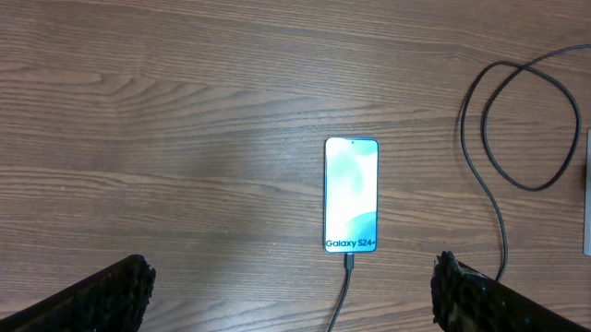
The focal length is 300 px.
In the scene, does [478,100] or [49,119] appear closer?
[49,119]

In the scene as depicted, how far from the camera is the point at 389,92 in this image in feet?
1.413

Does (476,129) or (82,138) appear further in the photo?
(476,129)

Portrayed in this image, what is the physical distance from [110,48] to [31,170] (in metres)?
0.179

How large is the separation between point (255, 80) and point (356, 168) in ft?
0.599

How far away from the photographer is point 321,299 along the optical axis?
41.8 cm

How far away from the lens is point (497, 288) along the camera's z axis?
0.072 m

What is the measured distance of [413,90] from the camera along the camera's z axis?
0.436 meters

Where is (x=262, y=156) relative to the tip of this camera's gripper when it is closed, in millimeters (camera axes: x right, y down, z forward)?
(-44, -48, 310)

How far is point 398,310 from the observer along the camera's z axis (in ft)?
1.427

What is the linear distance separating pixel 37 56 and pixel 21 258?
0.819ft

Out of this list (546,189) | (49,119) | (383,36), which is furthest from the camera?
(546,189)

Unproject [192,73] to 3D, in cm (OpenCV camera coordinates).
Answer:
(-13.6, -12.2, 39.2)

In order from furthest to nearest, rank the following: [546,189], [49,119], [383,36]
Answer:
[546,189] → [383,36] → [49,119]

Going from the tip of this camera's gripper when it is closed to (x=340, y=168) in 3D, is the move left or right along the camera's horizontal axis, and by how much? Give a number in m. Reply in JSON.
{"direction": "right", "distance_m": 0.061}

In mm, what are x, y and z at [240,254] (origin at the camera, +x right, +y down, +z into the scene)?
(-75, 119, 402)

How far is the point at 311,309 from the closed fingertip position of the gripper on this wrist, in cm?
36.2

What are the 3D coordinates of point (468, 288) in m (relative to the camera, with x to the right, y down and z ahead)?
(0.046, 0.033, 0.080)

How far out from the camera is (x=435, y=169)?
442mm

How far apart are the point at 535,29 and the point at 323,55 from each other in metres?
0.344

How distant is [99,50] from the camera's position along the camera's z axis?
1.234ft

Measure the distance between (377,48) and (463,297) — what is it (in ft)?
1.338

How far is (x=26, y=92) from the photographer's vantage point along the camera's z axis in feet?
1.197

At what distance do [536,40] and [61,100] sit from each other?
687mm

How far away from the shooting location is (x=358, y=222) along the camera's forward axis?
41.7 centimetres

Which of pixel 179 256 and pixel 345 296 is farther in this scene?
pixel 345 296

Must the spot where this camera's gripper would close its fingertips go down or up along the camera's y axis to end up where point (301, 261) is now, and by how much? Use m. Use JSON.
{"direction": "down", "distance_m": 0.097}
